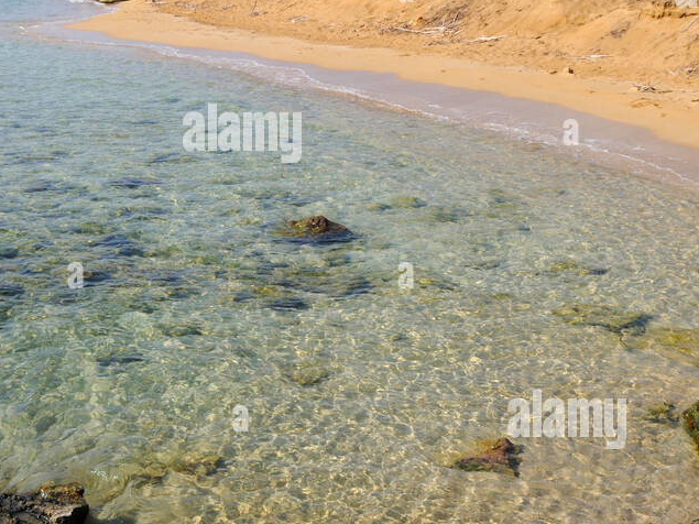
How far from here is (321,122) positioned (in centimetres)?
1939

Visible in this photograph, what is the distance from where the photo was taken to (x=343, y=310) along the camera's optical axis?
387 inches

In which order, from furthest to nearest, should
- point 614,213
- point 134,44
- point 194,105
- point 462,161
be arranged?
point 134,44 > point 194,105 > point 462,161 > point 614,213

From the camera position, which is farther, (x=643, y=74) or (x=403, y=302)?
(x=643, y=74)

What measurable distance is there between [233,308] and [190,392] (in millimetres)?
1858

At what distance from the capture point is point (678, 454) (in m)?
7.53

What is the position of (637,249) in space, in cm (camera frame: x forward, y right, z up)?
(1208, 389, 21)

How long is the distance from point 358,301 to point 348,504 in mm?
3779

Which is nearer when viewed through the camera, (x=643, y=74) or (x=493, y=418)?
(x=493, y=418)

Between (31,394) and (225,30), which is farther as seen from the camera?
(225,30)

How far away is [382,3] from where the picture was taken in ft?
114

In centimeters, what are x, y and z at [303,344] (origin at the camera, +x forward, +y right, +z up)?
(902, -51, -86)

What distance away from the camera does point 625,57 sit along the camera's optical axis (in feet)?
81.7

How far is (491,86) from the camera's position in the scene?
921 inches

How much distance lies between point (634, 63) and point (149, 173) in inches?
611

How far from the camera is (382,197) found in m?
14.0

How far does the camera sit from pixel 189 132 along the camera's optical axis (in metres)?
18.1

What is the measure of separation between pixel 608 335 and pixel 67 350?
227 inches

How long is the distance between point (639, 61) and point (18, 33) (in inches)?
1022

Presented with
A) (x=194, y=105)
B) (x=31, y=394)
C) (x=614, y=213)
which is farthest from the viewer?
(x=194, y=105)

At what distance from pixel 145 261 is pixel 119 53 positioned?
22.0 meters

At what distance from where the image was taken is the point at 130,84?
23940mm

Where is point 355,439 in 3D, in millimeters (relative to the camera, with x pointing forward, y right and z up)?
(7445, 24, -1516)
